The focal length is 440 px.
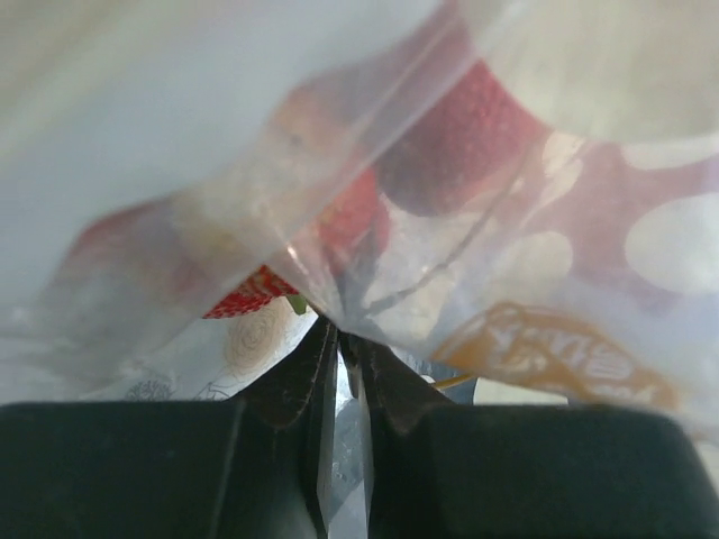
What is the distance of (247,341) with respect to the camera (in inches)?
7.17

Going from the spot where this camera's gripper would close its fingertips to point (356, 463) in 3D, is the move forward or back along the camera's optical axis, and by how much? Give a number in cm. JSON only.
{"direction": "forward", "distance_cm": 22.8}

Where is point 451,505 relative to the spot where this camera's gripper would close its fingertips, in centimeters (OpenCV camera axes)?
(0.9, -0.1, -11.7)

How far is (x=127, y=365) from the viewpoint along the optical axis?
13.1cm

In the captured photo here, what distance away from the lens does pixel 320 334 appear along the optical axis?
124 millimetres

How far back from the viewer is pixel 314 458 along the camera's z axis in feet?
0.260

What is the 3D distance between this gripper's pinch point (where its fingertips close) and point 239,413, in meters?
0.112

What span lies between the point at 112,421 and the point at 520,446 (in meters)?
0.030

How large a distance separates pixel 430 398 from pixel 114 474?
0.199 feet

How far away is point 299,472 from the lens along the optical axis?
6.1 centimetres

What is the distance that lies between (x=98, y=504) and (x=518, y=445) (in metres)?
0.029

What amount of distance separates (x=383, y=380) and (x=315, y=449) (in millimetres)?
19

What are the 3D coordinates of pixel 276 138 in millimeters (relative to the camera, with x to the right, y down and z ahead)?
(-13, -25, 80)

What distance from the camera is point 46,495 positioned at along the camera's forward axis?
0.096 feet

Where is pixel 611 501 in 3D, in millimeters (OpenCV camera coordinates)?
(17, 15, 29)

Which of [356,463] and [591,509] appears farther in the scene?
[356,463]

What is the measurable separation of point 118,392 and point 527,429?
0.130 meters

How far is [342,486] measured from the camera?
364 mm

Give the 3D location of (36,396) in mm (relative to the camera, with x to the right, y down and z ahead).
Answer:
(-78, 30, 108)

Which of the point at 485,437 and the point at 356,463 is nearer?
the point at 485,437

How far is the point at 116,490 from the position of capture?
0.030 meters

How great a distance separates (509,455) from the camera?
0.031 m

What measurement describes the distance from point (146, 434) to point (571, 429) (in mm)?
31
